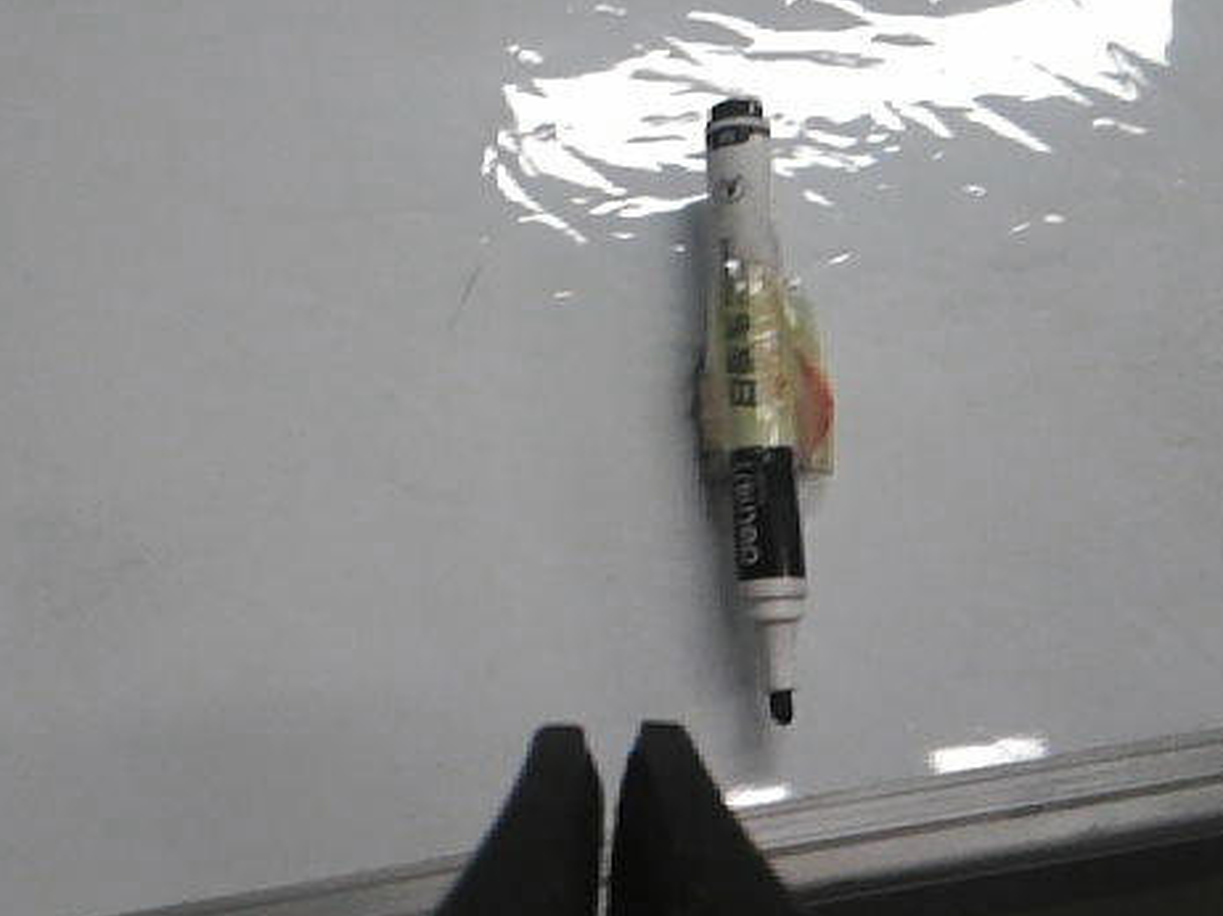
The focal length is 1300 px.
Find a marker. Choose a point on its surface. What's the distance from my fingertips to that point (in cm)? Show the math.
Where the fingertips would meet: pixel (603, 818), depth: about 11.6 cm
Marker: pixel (750, 361), depth: about 27.7 cm
Forward = object depth - fingertip depth = 27.7 - 11.6 = 16.1 cm
Right of the fingertips: about 3.1 cm
Down from the fingertips: about -5.1 cm
Distance = sqrt(forward^2 + right^2 + down^2) = sqrt(16.1^2 + 3.1^2 + (-5.1)^2) = 17.2 cm
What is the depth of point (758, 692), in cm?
28.6
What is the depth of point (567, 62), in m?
0.320
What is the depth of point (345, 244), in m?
0.305
